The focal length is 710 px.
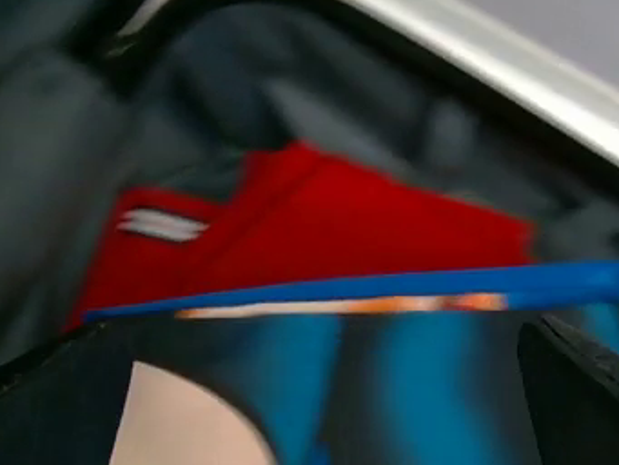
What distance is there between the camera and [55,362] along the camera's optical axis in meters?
0.12

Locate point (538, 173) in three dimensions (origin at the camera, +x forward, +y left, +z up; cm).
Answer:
(41.1, -13.5, 3.5)

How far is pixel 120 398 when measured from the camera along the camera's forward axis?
0.15m

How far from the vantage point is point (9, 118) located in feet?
1.06

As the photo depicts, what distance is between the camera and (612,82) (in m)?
0.54

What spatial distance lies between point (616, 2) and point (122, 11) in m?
0.33

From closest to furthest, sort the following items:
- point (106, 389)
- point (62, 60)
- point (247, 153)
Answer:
1. point (106, 389)
2. point (62, 60)
3. point (247, 153)

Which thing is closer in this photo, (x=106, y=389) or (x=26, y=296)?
(x=106, y=389)

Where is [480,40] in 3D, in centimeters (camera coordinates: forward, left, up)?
(53.9, -13.1, 14.6)

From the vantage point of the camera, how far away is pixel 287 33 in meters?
0.41

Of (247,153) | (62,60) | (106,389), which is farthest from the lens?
(247,153)

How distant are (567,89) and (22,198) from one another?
1.331 ft

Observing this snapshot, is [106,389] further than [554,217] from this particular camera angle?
No

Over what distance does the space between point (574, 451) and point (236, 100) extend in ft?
1.17

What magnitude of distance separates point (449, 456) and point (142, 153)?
233 millimetres

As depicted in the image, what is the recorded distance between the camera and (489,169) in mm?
418

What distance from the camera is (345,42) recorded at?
15.84 inches

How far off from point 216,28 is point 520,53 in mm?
260

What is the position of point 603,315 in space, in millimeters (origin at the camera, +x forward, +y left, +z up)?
(316, -135, -38)

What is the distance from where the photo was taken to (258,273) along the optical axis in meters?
0.39

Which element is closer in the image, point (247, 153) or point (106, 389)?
point (106, 389)

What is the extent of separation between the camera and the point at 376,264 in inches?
15.63

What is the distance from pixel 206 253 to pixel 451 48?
0.26m
